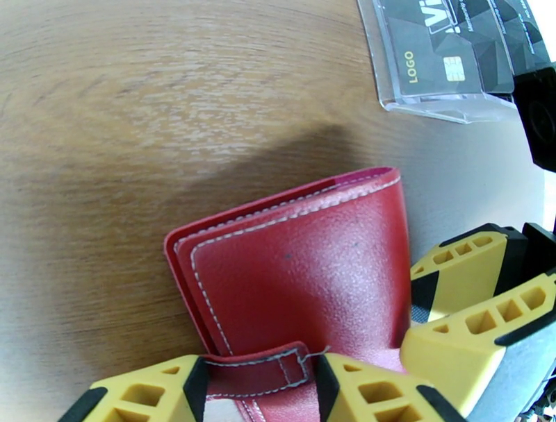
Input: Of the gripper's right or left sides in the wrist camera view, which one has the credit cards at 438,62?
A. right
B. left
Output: A. right
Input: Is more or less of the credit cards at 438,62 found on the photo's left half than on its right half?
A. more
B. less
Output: B. less
